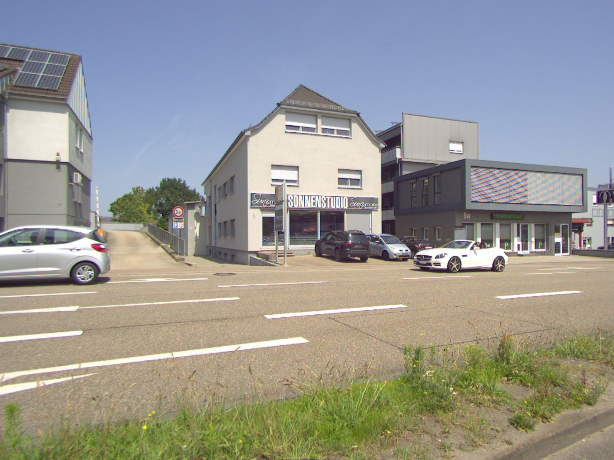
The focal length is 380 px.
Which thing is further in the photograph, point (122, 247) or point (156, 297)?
point (122, 247)

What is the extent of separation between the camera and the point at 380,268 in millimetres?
14992

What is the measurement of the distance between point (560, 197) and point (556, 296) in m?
29.1

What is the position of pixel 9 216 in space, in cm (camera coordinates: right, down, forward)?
(-1553, -67, 1961)

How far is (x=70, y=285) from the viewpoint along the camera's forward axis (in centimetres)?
899

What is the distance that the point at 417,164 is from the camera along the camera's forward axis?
38443mm

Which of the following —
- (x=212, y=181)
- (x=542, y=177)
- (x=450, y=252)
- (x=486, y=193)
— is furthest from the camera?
(x=212, y=181)

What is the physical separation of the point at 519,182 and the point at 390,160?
12.4 m

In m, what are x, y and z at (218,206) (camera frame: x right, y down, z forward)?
(-8.09, -2.09, 34.69)

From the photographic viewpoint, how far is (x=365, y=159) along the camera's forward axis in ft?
89.4

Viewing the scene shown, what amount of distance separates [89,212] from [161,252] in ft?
29.5

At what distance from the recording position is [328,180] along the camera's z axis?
26167mm

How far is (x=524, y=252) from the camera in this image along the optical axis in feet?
105

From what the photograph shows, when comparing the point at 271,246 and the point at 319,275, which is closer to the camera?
the point at 319,275

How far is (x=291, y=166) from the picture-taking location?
2535 centimetres

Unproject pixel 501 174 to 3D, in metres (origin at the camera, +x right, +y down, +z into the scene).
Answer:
(15.85, -4.32, 30.83)

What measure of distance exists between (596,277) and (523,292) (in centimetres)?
553

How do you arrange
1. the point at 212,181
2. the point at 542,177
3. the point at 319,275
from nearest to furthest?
the point at 319,275, the point at 542,177, the point at 212,181

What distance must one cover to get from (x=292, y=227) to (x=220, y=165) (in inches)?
335

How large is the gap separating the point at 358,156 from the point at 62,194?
60.5 feet

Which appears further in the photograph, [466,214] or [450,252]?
[466,214]

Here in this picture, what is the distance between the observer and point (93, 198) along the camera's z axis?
28586 millimetres

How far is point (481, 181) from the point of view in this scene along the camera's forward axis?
29.7 meters
